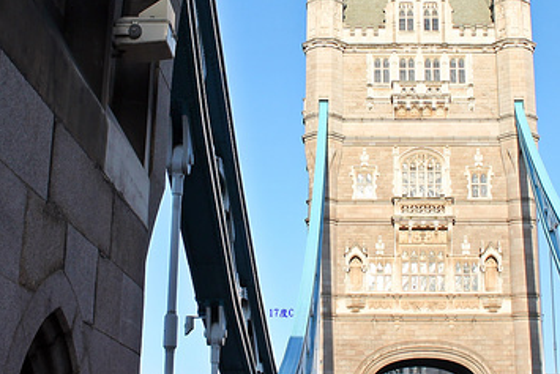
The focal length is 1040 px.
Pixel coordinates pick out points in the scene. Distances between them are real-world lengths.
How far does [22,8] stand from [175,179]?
797 cm

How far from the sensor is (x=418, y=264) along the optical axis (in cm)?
3518

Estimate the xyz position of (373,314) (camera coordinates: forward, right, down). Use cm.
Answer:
(3444, 310, 423)

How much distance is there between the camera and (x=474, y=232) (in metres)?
35.6

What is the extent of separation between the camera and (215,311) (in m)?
17.5

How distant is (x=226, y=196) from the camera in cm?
1685

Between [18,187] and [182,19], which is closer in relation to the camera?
[18,187]

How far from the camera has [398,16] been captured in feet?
129

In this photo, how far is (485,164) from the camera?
36530 millimetres

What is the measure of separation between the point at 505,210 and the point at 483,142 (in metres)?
2.64

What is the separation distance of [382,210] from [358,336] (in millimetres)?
4476

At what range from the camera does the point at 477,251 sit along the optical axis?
35.4 meters

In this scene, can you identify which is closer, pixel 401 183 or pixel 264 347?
pixel 264 347

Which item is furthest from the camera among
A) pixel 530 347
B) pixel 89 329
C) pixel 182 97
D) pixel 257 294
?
pixel 530 347

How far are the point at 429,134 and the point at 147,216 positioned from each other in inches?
1223

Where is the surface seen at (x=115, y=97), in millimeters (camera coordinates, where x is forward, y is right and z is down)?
(6154, -965, -533)

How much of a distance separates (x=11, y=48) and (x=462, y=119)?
34050mm

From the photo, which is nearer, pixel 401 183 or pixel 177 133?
pixel 177 133

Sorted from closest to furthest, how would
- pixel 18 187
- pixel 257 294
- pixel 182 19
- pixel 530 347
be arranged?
pixel 18 187 < pixel 182 19 < pixel 257 294 < pixel 530 347

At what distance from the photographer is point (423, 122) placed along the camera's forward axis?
37043mm

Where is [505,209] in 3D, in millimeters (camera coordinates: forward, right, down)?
(35977, 7906, 776)

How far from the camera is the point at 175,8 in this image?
21.6ft

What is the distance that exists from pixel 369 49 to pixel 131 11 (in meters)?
33.3
